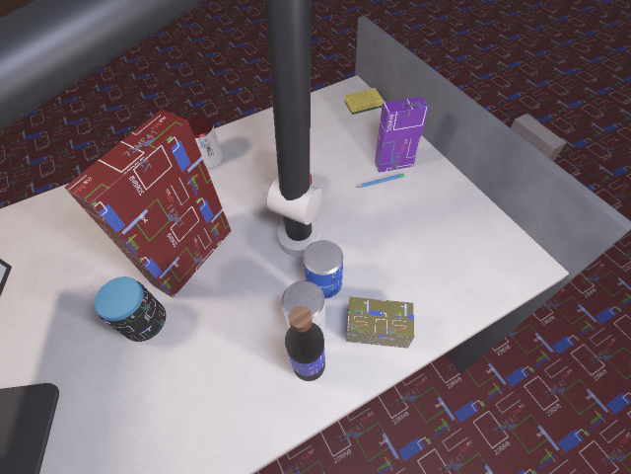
Prompt: I want to know how far the sponge at pixel (x=364, y=101) is from the camera.
Response: Somewhere near 104.9 cm.

Prompt: Is the camera more than 100 cm away from the box at pixel (x=156, y=201)?
Response: nope

Prompt: I need to know: is pixel (x=113, y=99) nearer the camera than pixel (x=31, y=212) is?
Response: nope

Prompt: How far is pixel (x=380, y=316) from me, looking through this camera?
Response: Depth: 65.7 cm.

Prompt: Can you tell me whether pixel (x=283, y=210) or pixel (x=411, y=458) is closer to the camera?
Response: pixel (x=283, y=210)

Prompt: Depth comparison between pixel (x=17, y=181) and pixel (x=39, y=406): which is farther?
Response: Pixel (x=17, y=181) is more distant.

